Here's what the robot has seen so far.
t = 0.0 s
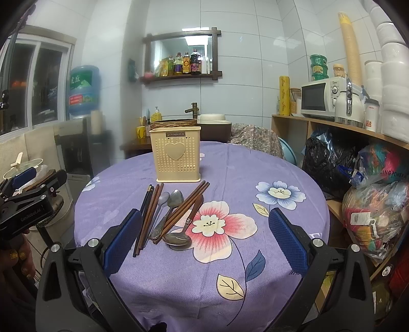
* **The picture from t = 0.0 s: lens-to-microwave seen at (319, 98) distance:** 740 mm
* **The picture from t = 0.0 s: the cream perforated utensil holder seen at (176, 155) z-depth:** 427 mm
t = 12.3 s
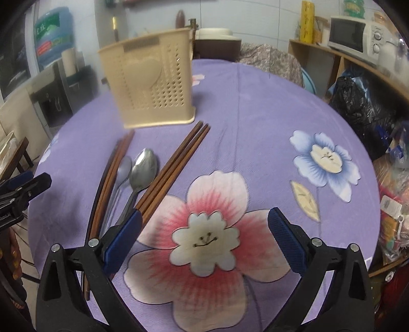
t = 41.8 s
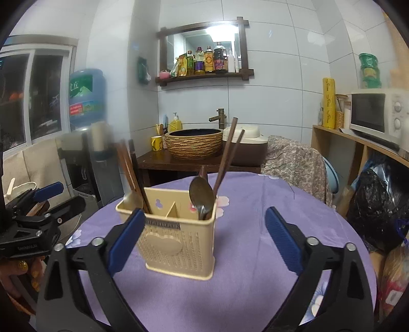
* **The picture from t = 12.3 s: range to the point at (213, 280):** 105 mm
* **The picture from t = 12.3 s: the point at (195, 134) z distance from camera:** 228 mm
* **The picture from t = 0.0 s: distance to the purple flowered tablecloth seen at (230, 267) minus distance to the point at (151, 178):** -290 mm
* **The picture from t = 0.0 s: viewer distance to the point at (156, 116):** 1360 mm
